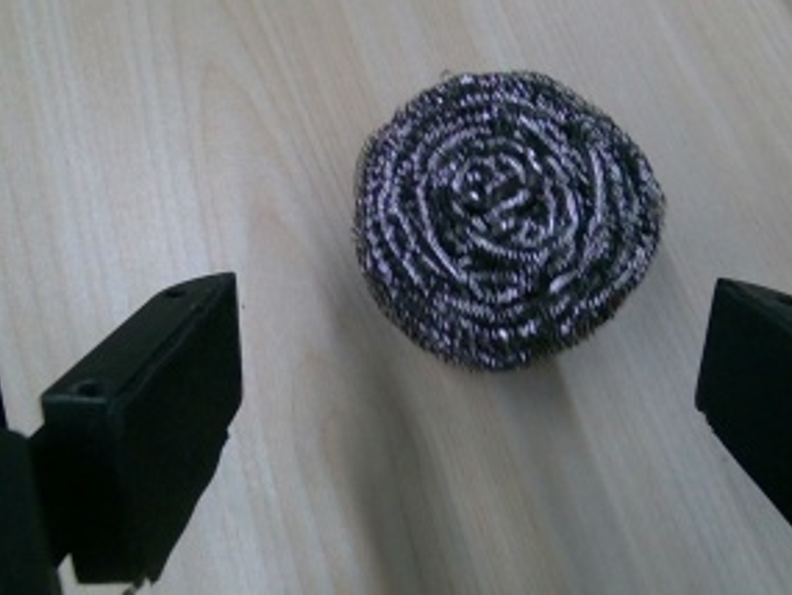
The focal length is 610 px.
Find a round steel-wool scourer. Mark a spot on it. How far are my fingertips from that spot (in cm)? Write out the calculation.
Where the fingertips would meet: pixel (458, 296), depth ~ 11.2 cm
Round steel-wool scourer: pixel (509, 215), depth ~ 10.9 cm
Forward = object depth - fingertip depth = 10.9 - 11.2 = -0.3 cm
Right of the fingertips ~ 0.9 cm
Down from the fingertips ~ -1.5 cm
Straight-line distance = sqrt(forward**2 + right**2 + down**2) = sqrt((-0.3)**2 + 0.9**2 + (-1.5)**2) = 1.8 cm
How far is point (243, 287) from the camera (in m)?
0.145
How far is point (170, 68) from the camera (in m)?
0.159
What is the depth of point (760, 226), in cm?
14.7
